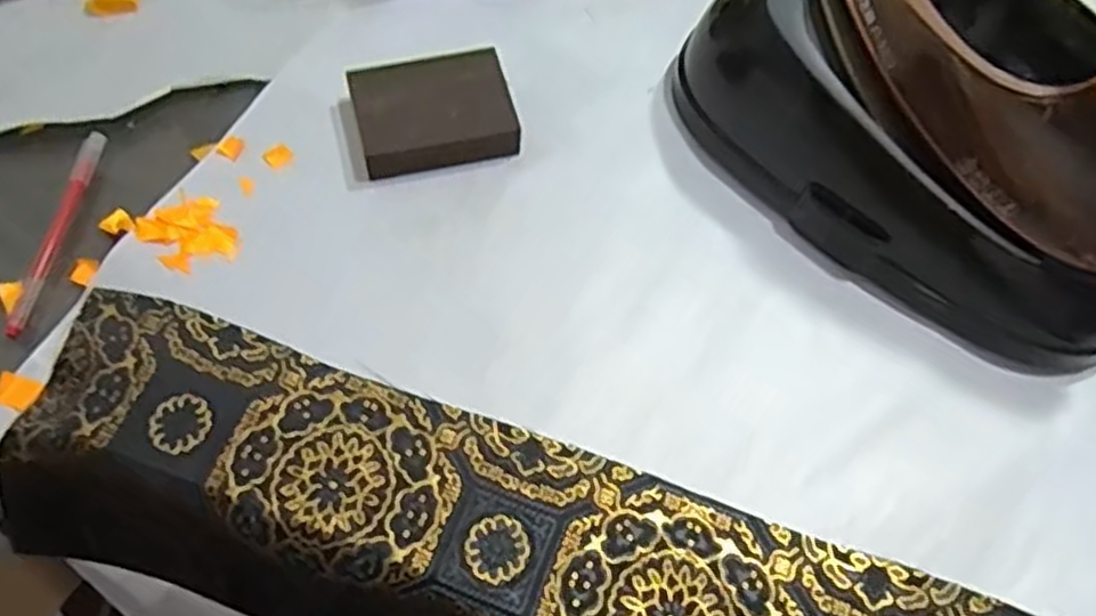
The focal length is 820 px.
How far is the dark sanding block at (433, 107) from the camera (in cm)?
51.8
